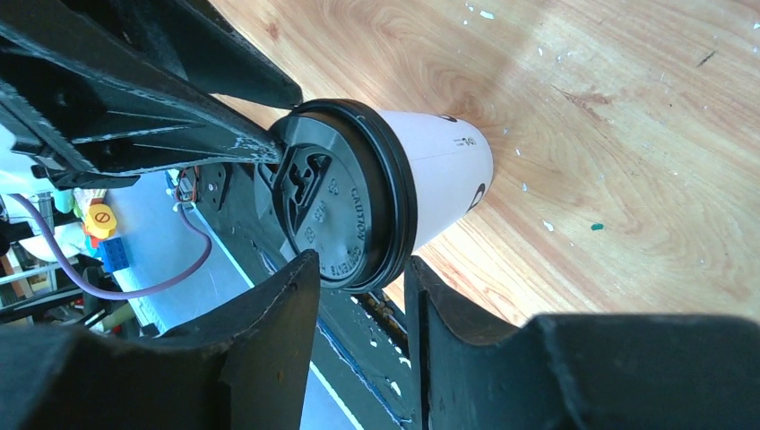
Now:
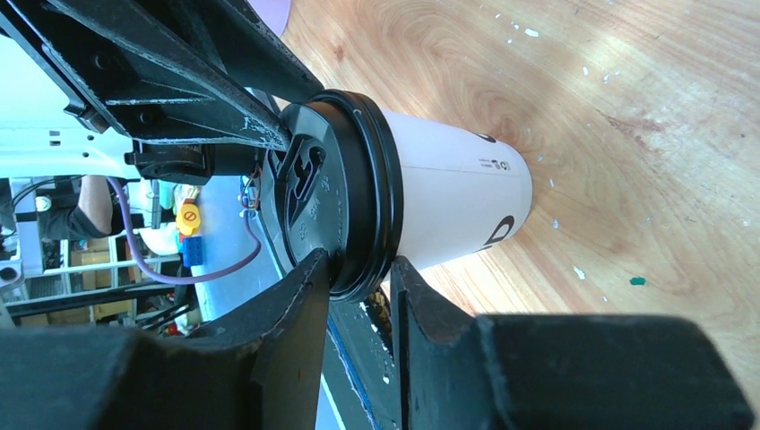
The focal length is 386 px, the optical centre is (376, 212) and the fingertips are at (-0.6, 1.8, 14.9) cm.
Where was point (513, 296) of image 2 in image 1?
[492, 253]
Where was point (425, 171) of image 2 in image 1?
[422, 161]
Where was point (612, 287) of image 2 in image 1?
[577, 234]
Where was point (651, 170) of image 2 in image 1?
[602, 136]
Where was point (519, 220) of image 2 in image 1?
[487, 185]
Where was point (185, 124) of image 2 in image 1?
[157, 149]
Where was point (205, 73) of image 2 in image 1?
[197, 101]
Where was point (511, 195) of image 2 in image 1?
[480, 166]
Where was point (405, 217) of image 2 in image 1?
[418, 210]
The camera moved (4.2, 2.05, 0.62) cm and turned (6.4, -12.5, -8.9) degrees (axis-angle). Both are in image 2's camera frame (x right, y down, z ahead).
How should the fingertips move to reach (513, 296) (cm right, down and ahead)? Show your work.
In image 1: (492, 253)
Lens distortion: small
Corrected for the turn = (492, 253) rotated by (-6.4, 12.5, 8.9) degrees = (583, 330)
Parallax in x = 583 - 513 = 70 px
Pixels from centre = 583 - 376 = 207 px
Depth = (focal length · move right - pixels from centre · move ahead) / parallax = (386 · 4.2 - 207 · 0.62) / 70 = (1621.2 - 128.34) / 70 = 1492.86 / 70 = 21.3 cm
Right of the camera = (x - centre x) · depth / focal length = (513 - 376) · 21.3 / 386 = 7.6 cm
Down from the camera = (y - centre y) · depth / focal length = (296 - 212) · 21.3 / 386 = 4.6 cm
Offset = (right, down, depth) - fingertips = (7.6, 4.6, 21.3) - (-0.6, 1.8, 14.9) = (8.2, 2.8, 6.4) cm
Would the fingertips close on that exact spot? no
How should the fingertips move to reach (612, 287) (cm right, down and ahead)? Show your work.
In image 1: (577, 234)
Lens distortion: small
Corrected for the turn = (577, 234) rotated by (-6.4, 12.5, 8.9) degrees = (694, 329)
Parallax in x = 694 - 612 = 82 px
Pixels from centre = 694 - 376 = 318 px
Depth = (focal length · move right - pixels from centre · move ahead) / parallax = (386 · 4.2 - 318 · 0.62) / 82 = (1621.2 - 197.16) / 82 = 1424.04 / 82 = 17.4 cm
Right of the camera = (x - centre x) · depth / focal length = (612 - 376) · 17.4 / 386 = 10.6 cm
Down from the camera = (y - centre y) · depth / focal length = (287 - 212) · 17.4 / 386 = 3.4 cm
Offset = (right, down, depth) - fingertips = (10.6, 3.4, 17.4) - (-0.6, 1.8, 14.9) = (11.2, 1.6, 2.5) cm
Would the fingertips close on that exact spot? no
